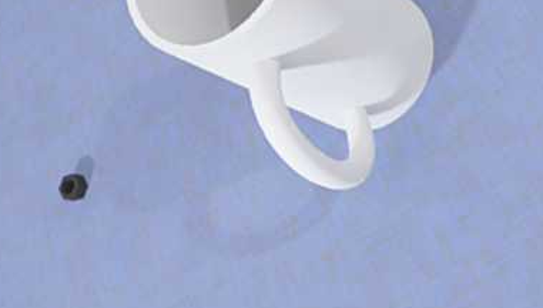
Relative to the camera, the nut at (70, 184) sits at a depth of 15.7 inches.
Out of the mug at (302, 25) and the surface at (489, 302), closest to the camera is the mug at (302, 25).
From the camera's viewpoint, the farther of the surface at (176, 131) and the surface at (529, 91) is the surface at (176, 131).
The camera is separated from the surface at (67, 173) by 15.9 inches.
